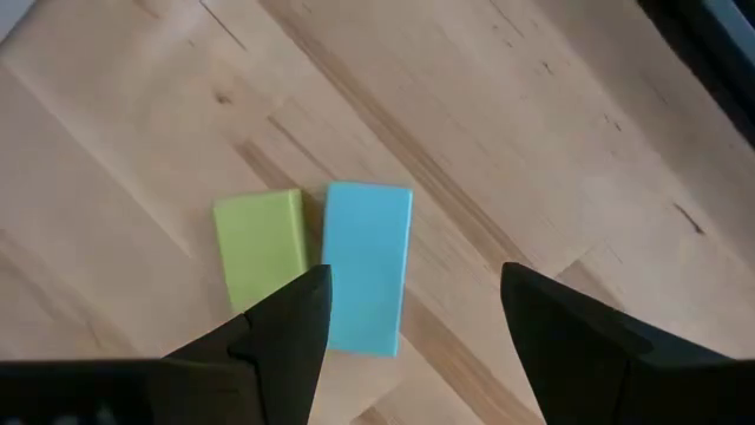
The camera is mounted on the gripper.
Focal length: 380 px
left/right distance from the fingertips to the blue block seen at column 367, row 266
Left 1.7cm.
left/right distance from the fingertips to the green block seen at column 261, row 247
Left 5.4cm.
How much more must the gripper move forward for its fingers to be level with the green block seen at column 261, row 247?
2.6cm.
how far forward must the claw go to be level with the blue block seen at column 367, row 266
2.3cm.
